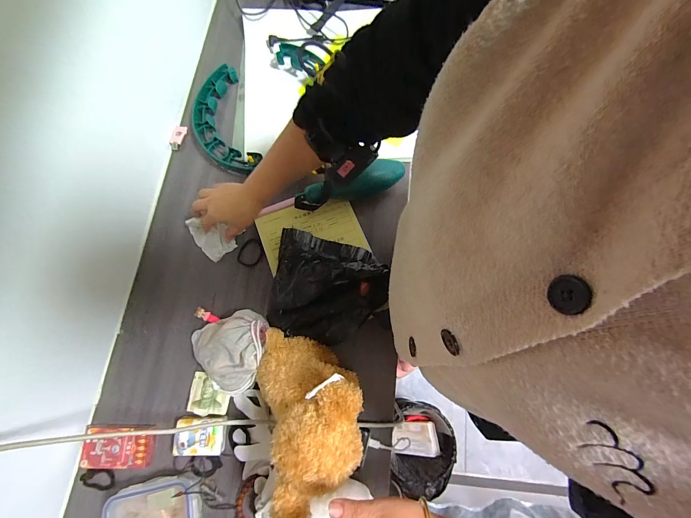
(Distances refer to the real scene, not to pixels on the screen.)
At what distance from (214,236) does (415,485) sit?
38.77 inches

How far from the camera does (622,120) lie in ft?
0.395

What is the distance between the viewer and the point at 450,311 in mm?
220

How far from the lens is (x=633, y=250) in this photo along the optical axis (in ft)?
0.412

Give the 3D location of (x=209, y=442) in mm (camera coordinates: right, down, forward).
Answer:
(-220, 297, 487)

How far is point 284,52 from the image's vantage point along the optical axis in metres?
0.679

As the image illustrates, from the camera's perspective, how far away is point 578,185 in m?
0.137

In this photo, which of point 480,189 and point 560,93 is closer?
point 560,93

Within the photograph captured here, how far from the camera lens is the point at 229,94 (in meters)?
0.685

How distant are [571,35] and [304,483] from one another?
16.59 inches

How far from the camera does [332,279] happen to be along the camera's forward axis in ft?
1.715

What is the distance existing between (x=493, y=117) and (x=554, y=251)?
79mm

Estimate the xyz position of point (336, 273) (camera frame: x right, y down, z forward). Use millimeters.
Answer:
(-15, 26, 522)

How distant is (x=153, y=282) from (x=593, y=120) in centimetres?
66.0

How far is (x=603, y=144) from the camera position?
126mm

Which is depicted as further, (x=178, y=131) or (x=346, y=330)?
(x=178, y=131)

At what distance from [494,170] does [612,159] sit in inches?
2.18

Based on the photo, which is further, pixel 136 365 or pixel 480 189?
pixel 136 365

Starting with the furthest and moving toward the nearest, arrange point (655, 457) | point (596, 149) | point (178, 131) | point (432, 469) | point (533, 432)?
point (432, 469)
point (178, 131)
point (533, 432)
point (655, 457)
point (596, 149)

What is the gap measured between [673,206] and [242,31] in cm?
91.5

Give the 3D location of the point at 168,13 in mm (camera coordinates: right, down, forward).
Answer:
(-619, -859, 1054)

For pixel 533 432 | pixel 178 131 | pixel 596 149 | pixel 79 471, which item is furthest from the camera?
pixel 178 131

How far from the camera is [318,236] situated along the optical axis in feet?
1.950
